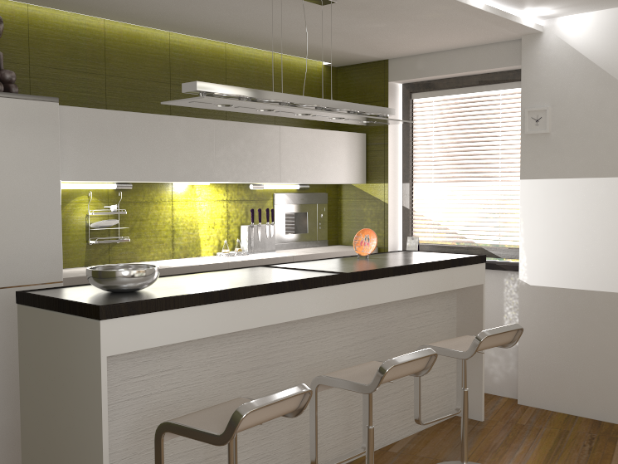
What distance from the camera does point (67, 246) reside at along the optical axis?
4.65 m

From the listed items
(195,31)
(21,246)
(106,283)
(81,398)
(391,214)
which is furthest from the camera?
(391,214)

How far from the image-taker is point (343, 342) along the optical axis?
13.7 ft

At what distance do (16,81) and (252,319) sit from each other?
7.25ft

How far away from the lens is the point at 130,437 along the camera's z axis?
313cm

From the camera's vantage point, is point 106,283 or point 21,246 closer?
point 106,283

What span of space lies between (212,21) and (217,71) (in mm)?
748

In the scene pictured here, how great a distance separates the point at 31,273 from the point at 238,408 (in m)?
2.03

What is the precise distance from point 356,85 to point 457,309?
2323mm

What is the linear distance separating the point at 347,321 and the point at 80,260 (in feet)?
5.88

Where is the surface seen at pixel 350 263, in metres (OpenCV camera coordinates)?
(0.25, 0.19, 4.42)

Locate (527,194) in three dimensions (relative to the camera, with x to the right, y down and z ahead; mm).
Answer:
(1565, -268, 5270)

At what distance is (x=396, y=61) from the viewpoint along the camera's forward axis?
20.1 ft

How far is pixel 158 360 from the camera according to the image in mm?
3224

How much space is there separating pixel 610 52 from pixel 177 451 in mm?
3697

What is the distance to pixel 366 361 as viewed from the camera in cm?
433

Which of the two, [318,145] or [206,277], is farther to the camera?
[318,145]

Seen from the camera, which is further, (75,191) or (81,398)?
(75,191)

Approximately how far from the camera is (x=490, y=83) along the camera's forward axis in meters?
5.73

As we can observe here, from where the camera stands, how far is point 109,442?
3.05 meters

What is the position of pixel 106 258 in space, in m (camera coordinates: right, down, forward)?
(-1.34, 0.18, 4.86)

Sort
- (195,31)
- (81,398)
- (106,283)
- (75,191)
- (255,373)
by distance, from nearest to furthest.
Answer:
(81,398) → (106,283) → (255,373) → (75,191) → (195,31)

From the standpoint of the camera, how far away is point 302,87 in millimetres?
6210
